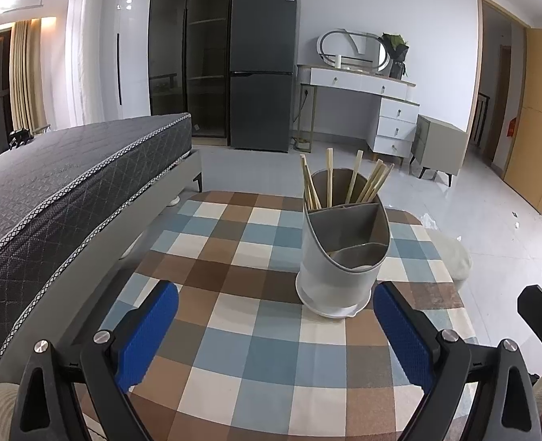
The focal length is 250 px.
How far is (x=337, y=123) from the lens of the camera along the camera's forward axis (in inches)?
87.64

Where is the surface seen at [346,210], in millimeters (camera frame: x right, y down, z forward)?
(92, -12, 295)

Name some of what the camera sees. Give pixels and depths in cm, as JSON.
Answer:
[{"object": "utensil holder", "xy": [342, 265], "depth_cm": 28.1}, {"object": "checked tablecloth", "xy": [235, 329], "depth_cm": 30.8}]

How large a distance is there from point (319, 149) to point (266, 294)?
75.00 inches

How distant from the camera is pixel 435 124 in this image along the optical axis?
4.729 ft

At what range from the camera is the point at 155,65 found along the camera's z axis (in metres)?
1.726

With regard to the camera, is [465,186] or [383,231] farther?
[465,186]

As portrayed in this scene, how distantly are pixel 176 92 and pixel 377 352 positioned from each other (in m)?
2.261

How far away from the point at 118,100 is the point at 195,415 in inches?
104.87

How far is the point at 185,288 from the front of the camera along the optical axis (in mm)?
363

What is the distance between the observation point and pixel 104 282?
2.530ft

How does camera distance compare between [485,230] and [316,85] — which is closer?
[485,230]

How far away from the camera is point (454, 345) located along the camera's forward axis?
57 mm

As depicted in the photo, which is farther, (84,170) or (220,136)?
(220,136)

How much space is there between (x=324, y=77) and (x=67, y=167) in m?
1.702

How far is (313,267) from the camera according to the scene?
29.0cm

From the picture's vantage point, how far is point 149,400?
0.683 ft

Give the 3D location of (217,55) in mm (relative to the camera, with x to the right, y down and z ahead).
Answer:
(-432, -1313, 1645)
